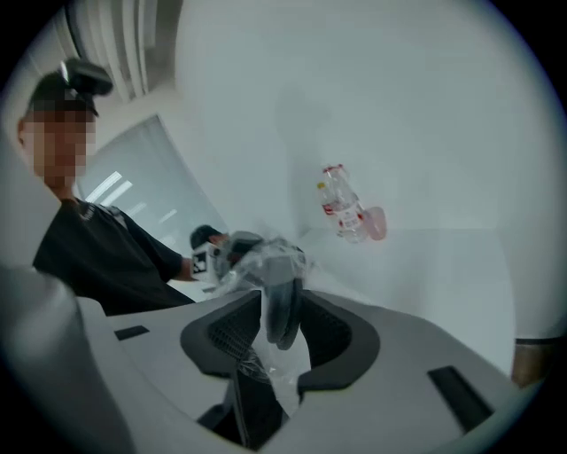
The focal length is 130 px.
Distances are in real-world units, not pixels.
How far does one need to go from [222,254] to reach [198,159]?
1222mm

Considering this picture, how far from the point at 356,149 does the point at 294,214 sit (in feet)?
1.558

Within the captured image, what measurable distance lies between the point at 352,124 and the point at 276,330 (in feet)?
1.501

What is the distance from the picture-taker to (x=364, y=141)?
30.1 cm

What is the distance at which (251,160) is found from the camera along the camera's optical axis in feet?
2.199

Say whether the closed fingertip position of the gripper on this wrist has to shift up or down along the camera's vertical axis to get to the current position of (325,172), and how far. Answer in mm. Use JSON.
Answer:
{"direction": "up", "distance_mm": 223}

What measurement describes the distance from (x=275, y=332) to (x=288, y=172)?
1.927 feet

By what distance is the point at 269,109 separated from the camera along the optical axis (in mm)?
423

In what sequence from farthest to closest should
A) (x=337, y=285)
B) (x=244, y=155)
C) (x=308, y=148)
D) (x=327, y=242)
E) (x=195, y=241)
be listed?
(x=195, y=241), (x=244, y=155), (x=327, y=242), (x=308, y=148), (x=337, y=285)

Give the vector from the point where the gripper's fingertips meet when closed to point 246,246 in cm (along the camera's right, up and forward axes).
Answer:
(-7.1, 0.7, 17.7)

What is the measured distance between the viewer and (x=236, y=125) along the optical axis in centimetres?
57.2

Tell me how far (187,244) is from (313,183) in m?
1.259

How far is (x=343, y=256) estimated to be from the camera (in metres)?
0.455

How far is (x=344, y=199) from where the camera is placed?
447 mm

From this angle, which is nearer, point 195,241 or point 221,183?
point 195,241

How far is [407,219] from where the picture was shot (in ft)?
1.097

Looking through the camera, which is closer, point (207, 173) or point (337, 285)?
point (337, 285)

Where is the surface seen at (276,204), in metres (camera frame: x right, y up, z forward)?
(-0.035, 0.124, 0.796)

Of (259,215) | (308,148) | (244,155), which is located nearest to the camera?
(308,148)

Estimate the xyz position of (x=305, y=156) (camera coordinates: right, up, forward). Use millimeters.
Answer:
(85, 259, 470)

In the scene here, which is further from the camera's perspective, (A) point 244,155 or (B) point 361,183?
(A) point 244,155

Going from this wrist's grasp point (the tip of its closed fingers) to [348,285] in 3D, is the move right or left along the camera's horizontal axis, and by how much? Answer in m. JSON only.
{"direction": "right", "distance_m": 0.198}

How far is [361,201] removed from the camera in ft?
1.408

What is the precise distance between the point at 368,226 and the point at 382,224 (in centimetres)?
4.7

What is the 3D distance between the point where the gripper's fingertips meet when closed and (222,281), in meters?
0.211

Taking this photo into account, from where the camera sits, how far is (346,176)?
407mm

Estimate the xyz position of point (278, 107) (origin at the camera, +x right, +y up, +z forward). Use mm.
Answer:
(-15, 427, 397)
